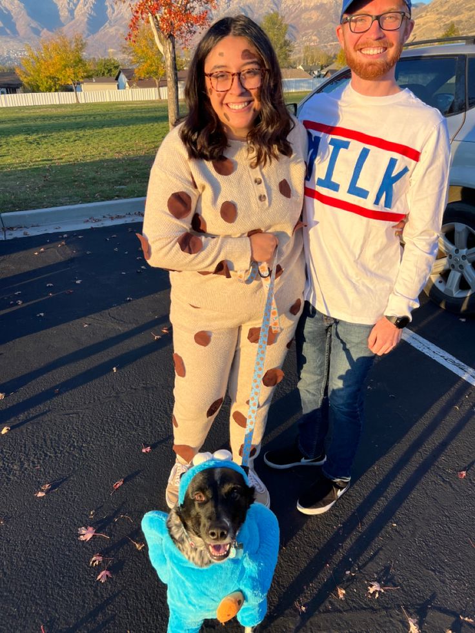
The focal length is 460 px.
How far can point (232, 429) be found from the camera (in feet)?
8.07

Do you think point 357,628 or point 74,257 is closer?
point 357,628

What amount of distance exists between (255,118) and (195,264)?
1.99 ft

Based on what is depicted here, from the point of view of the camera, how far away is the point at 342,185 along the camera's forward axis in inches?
73.5

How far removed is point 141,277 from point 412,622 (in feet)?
13.9

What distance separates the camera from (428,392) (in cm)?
351

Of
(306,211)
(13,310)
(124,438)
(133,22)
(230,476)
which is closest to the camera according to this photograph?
(230,476)

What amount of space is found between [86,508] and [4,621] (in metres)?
0.63

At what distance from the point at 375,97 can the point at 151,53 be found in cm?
5469

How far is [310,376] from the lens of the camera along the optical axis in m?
2.44

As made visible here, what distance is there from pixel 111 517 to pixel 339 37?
8.59ft

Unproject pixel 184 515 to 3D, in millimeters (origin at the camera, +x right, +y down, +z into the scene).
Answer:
(-189, 713, 1638)

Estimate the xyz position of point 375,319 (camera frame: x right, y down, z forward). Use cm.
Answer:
(62, 1, 205)

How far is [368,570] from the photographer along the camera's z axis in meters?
2.27

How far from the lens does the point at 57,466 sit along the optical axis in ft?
9.44

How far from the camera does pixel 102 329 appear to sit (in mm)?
4340

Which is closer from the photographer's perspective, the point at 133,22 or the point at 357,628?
the point at 357,628

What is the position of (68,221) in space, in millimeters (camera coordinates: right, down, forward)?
(-2685, -1514, 7230)

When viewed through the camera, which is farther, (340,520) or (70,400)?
(70,400)

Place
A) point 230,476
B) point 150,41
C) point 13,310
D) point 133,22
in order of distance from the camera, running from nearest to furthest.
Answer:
point 230,476 < point 13,310 < point 133,22 < point 150,41

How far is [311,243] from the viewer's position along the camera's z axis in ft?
6.66

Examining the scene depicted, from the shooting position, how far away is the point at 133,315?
181 inches

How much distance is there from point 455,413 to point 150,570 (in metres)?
2.32
